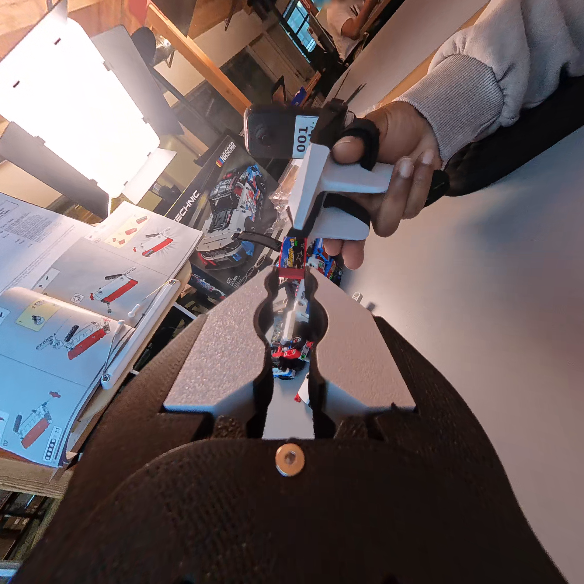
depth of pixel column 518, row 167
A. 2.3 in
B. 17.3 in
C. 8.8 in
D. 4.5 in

C.

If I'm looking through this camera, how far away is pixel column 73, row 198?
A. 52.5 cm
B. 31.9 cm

A.

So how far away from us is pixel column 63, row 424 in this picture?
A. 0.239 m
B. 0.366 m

B.

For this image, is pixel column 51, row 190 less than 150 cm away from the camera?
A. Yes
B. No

B.

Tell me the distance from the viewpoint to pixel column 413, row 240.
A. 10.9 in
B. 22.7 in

A.

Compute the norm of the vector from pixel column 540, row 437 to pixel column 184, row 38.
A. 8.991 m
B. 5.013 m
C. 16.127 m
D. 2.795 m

B.

